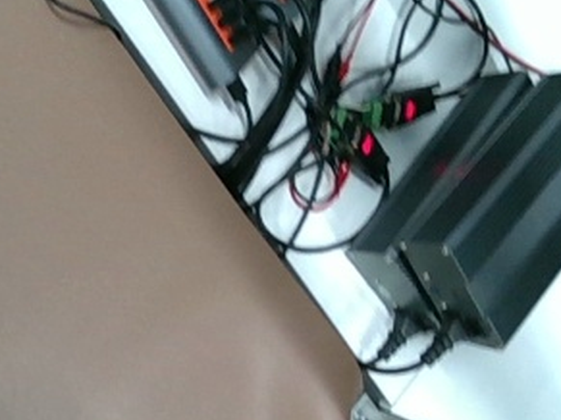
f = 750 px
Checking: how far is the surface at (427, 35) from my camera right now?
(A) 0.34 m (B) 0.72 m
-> (B)
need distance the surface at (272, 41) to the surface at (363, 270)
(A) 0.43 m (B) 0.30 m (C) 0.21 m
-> (C)
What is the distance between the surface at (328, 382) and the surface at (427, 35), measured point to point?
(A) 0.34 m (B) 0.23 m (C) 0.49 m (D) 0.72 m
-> (A)
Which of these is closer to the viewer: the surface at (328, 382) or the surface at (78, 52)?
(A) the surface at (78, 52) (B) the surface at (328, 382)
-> (A)
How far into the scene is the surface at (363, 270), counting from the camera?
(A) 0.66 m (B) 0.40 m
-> (A)
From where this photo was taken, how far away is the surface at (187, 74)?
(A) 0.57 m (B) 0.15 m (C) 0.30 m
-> (A)
